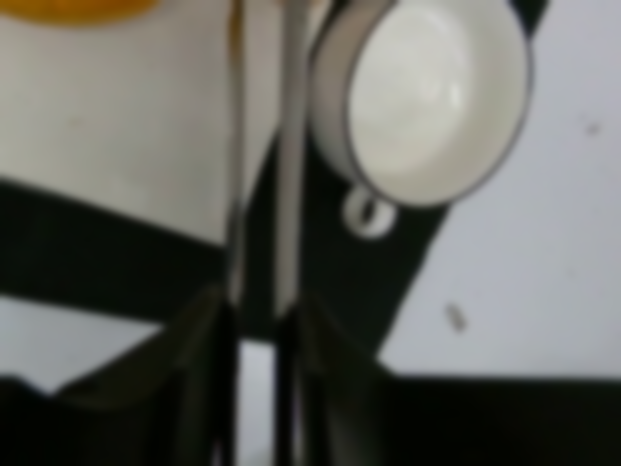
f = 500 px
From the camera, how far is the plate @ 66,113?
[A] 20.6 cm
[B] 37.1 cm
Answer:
[A]
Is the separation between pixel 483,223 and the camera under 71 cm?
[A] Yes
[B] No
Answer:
[A]
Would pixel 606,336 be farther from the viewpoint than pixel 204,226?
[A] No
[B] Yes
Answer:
[B]
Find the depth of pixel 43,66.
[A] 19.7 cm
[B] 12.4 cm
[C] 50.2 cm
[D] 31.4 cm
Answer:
[A]
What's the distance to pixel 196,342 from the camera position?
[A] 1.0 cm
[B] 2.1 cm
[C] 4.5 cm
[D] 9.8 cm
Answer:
[D]
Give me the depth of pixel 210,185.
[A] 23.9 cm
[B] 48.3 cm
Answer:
[A]
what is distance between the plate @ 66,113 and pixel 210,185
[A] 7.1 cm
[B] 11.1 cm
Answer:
[A]
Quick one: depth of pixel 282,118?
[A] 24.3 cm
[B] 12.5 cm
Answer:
[A]
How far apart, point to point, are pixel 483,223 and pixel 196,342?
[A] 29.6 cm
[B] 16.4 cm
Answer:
[A]
